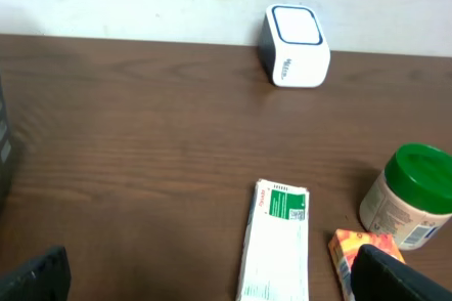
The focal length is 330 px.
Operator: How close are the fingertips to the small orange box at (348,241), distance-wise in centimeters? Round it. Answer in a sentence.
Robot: Distance is 23 cm.
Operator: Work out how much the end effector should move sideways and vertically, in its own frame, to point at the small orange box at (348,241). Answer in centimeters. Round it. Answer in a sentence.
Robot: The sideways and vertical offset from the gripper's axis to the small orange box at (348,241) is 12 cm right and 13 cm down.
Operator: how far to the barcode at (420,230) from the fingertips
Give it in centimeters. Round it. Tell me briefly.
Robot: Close to 27 cm.
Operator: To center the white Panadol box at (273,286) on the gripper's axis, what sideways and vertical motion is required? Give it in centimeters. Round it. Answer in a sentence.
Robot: Aligning the claw with the white Panadol box at (273,286) in the gripper frame takes 5 cm right and 14 cm down.
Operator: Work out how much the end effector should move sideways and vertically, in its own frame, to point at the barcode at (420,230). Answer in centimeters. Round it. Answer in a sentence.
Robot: In the gripper's frame, pointing the fingers straight at the barcode at (420,230) calls for a shift of 18 cm right and 12 cm down.
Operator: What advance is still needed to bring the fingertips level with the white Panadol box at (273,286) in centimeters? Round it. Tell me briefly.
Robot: The white Panadol box at (273,286): 11 cm.
